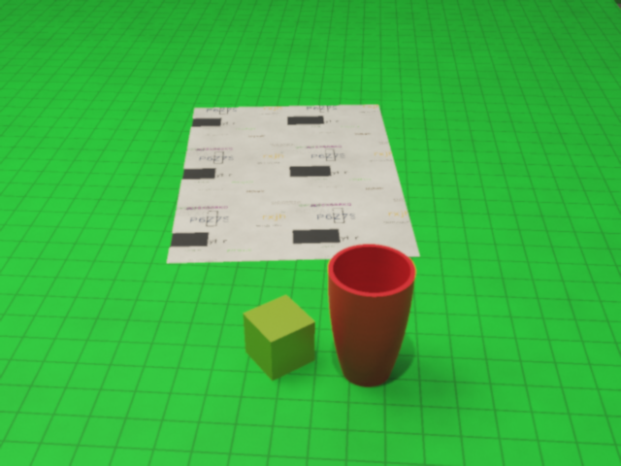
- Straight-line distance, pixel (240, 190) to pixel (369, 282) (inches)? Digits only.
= 9.8
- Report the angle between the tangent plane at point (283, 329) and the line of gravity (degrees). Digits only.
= 89
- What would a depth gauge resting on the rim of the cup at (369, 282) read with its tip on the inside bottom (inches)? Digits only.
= 3.3
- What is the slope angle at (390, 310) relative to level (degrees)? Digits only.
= 88
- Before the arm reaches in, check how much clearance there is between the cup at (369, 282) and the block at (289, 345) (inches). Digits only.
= 0.5
